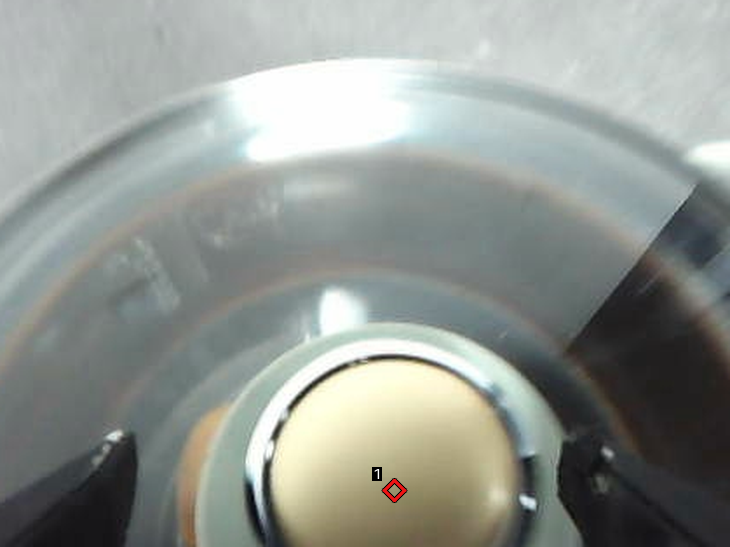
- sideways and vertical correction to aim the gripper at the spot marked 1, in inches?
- Right 0.3 inches and down 0.0 inches
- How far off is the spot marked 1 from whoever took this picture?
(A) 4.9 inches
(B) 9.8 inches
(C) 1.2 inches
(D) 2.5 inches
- A
